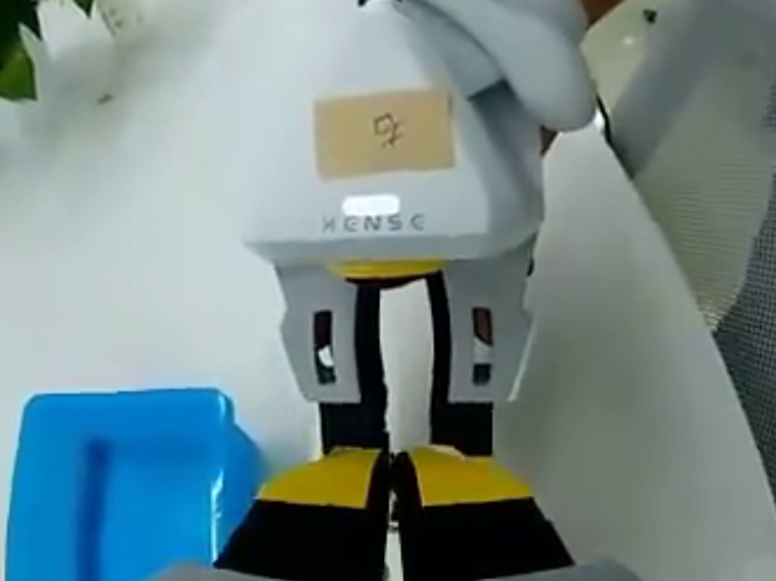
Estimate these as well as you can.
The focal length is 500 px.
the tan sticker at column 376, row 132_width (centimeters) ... 1.4
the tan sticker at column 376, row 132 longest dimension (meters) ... 0.025
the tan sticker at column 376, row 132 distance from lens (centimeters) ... 8.9
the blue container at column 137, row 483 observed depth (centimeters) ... 21.2
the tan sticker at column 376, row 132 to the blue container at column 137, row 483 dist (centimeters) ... 23.7
